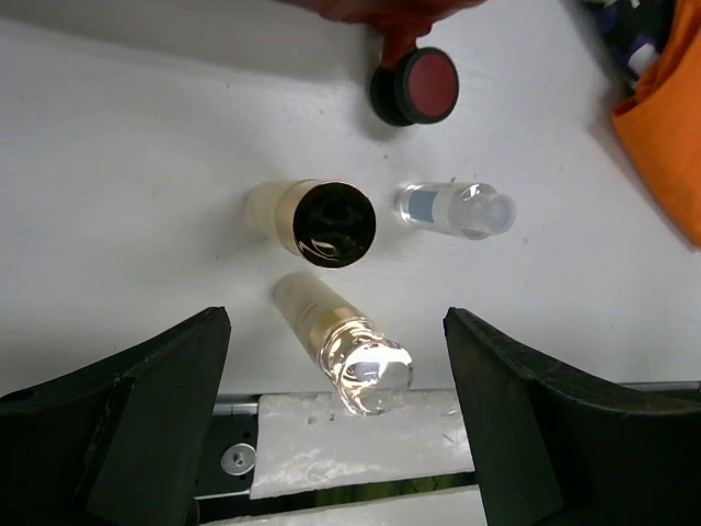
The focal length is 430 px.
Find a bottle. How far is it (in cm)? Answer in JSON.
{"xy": [368, 367], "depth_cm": 21.1}
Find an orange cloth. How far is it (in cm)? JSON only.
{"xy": [658, 121], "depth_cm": 40.8}
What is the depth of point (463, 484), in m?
0.488
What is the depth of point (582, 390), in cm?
7.6
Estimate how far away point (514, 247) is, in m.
0.434
